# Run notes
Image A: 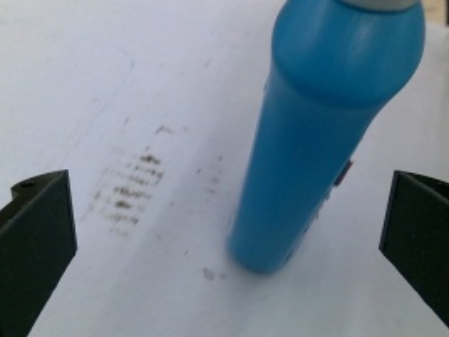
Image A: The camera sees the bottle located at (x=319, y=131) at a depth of 13.9 cm.
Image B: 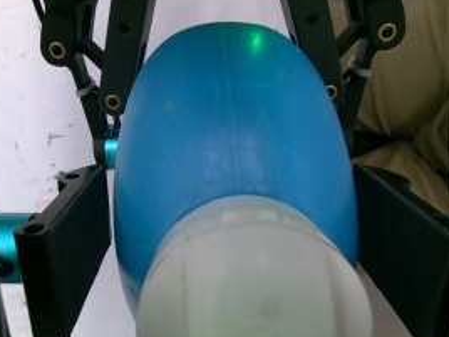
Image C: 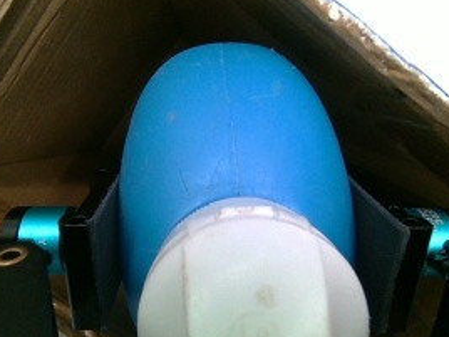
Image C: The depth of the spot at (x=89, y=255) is 7.5 cm.
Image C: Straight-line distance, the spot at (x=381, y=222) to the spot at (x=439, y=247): 1.3 cm.
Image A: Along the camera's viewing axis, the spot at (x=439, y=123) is 34.1 cm out.
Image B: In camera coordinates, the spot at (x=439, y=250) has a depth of 6.9 cm.
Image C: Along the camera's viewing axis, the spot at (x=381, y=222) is 8.4 cm out.
